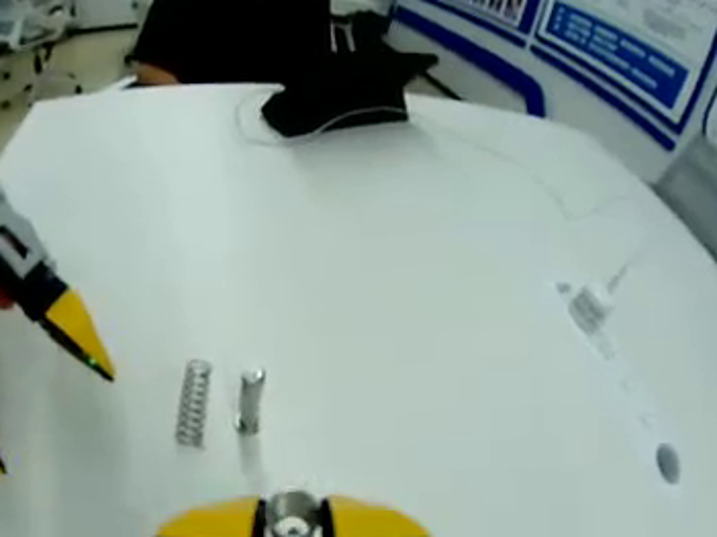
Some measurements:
whats closer to the camera point column 491, row 274 or point column 303, row 143 Answer: That would be point column 491, row 274.
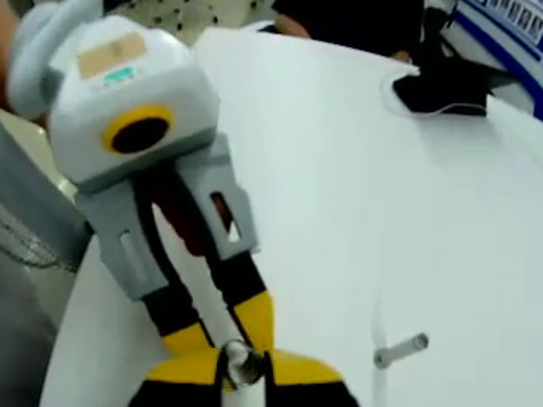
whats closer to the camera the pin near column 402, row 353 or point column 261, row 19 Answer: That would be the pin near column 402, row 353.
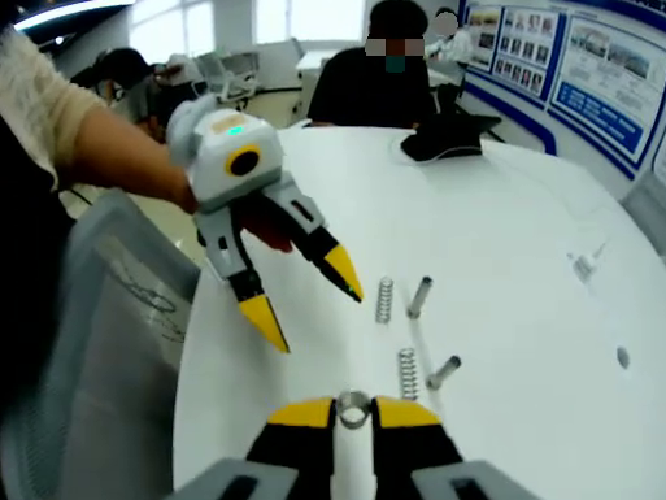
whats closer to the camera the upright spring near column 386, row 300 or point column 484, row 207 Answer: That would be the upright spring near column 386, row 300.
